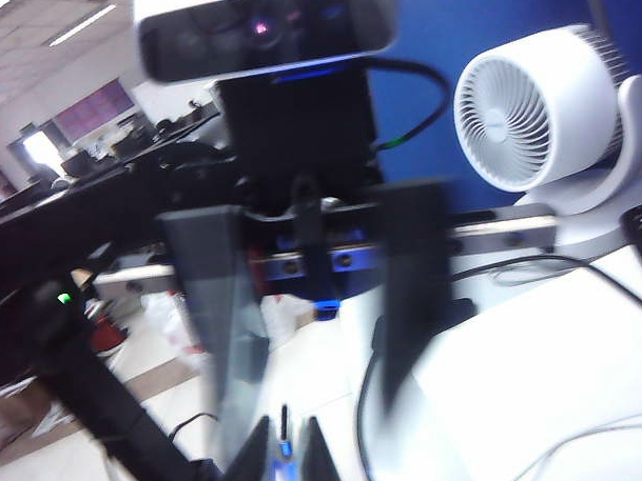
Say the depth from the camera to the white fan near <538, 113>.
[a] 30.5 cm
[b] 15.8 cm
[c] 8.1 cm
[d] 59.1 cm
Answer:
[d] 59.1 cm
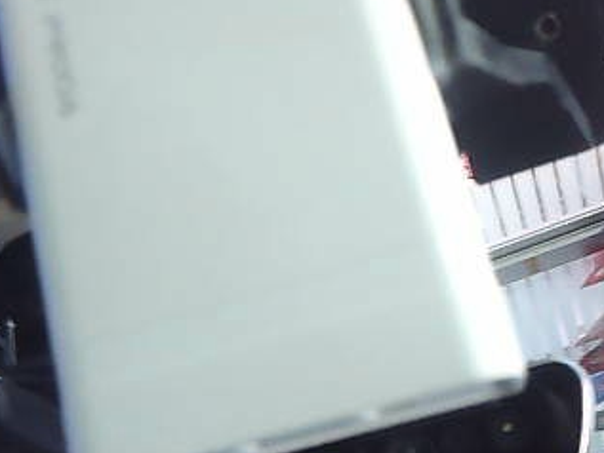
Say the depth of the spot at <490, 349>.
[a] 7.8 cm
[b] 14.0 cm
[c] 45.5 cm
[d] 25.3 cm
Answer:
[a] 7.8 cm
